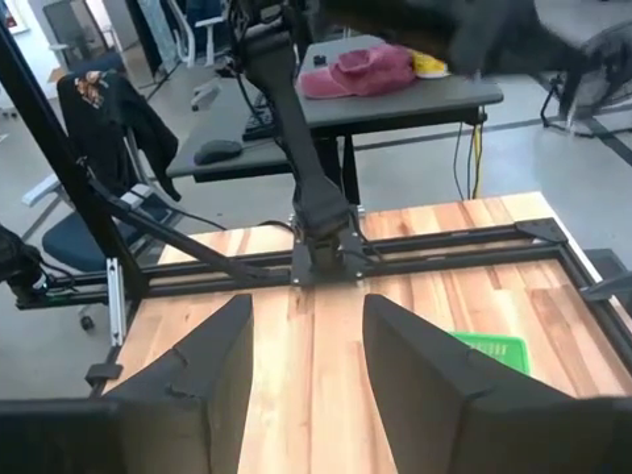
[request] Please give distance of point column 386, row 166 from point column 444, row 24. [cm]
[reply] About 236.4 cm apart.
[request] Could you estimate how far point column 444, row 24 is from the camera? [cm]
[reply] I'd say 31.7 cm.
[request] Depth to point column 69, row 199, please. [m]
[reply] Point column 69, row 199 sits about 0.642 m away.
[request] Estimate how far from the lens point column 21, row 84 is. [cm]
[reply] Looks like 53.4 cm.
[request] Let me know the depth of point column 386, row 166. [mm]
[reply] The depth is 2643 mm.
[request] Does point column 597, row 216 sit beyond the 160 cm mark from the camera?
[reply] yes
